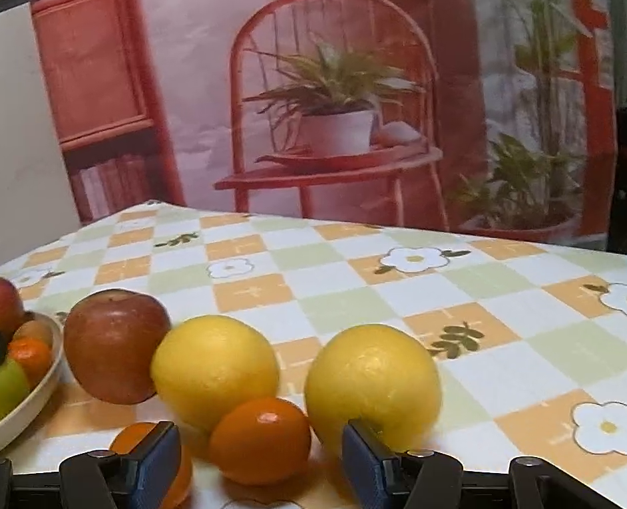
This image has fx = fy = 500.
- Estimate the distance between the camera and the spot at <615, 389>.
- 21.2 cm.
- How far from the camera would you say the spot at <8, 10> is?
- 94.9 cm.
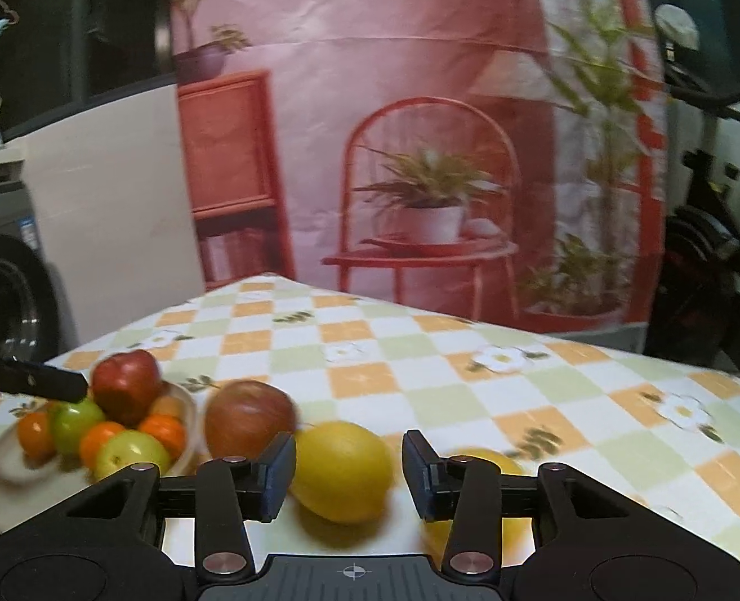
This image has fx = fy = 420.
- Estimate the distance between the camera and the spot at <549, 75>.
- 83.0 cm.
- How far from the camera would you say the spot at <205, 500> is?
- 7.2 cm.
